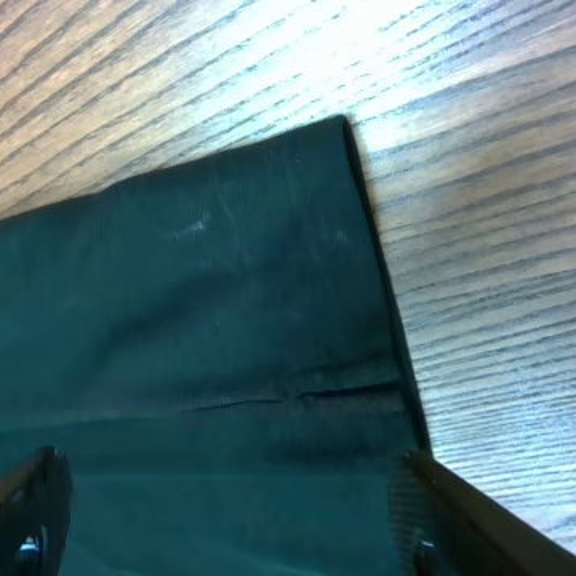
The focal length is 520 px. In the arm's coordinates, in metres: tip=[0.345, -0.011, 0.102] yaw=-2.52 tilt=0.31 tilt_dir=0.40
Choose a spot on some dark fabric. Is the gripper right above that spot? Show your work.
Dark fabric: pixel (152, 328)
Spot straight below the gripper: (315, 282)
Error right in the image ≈ -0.067 m
Error up in the image ≈ -0.030 m
Image right, in the arm's axes = (cos(yaw), sin(yaw)) = (cos(-2.52), sin(-2.52)) = (-0.813, -0.582)
Image up, in the arm's axes = (-sin(yaw), cos(yaw)) = (0.582, -0.813)
Move = error right × image right + error up × image up = -0.067 × (-0.813, -0.582) + (-0.030) × (0.582, -0.813) = (0.037, 0.063) m
New position = tip + move = (0.345, -0.011) + (0.037, 0.063) = (0.382, 0.052) m
Length of the move = √(0.037² + 0.063²) = 0.073 m
Lined up (within 0.02 m)? 0.073 ≥ 0.02, so no
